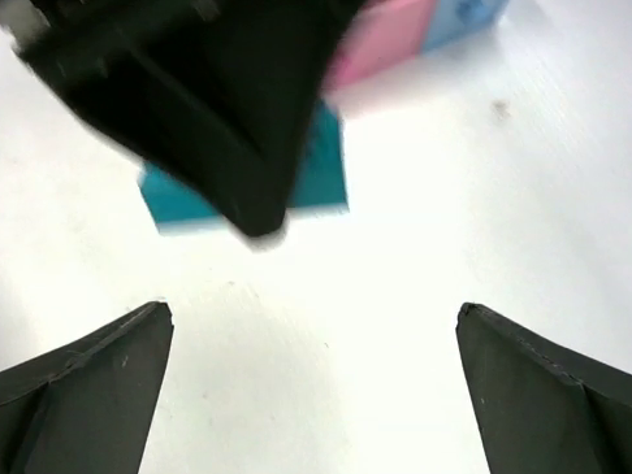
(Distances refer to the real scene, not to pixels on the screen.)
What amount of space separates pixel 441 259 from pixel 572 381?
0.929ft

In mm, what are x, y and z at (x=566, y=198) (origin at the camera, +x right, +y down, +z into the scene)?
(186, -29, 380)

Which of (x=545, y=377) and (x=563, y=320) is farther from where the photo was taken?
(x=563, y=320)

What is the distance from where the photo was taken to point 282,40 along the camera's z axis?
0.114 m

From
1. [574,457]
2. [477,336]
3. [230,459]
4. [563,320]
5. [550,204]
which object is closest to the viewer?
[574,457]

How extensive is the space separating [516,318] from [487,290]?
28mm

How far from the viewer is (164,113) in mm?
130

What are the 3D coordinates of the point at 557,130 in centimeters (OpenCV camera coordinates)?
(18.6, -8.2, 39.5)

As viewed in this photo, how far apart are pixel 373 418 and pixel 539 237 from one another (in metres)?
0.176

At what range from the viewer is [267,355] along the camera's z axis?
345 millimetres

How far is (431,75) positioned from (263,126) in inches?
12.21

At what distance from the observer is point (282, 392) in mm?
339

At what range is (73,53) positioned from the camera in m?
0.102

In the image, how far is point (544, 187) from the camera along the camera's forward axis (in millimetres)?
382

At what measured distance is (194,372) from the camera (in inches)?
13.46

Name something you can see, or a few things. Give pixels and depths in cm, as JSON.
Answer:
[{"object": "held lego", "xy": [327, 172], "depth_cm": 16.4}]

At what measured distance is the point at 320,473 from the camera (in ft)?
1.066

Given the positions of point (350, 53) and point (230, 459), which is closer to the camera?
point (230, 459)
